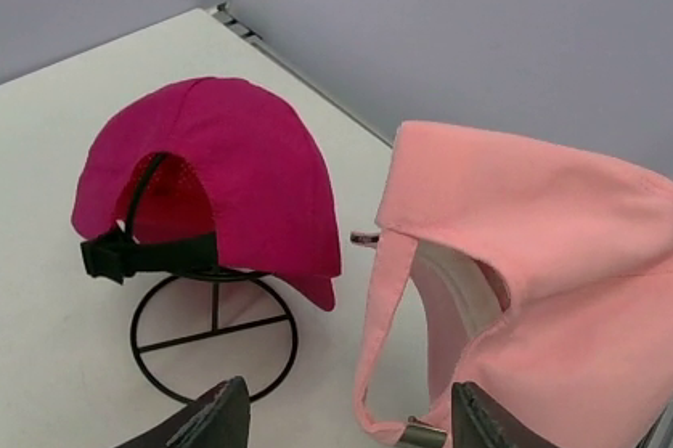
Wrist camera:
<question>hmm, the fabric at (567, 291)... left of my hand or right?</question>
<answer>right</answer>
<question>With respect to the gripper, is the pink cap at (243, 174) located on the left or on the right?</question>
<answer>left</answer>
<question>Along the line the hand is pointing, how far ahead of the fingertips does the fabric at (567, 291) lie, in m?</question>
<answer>0.091m</answer>
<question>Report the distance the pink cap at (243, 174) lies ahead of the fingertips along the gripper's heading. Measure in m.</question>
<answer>0.204m</answer>
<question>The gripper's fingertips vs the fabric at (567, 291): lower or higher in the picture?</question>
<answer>lower</answer>
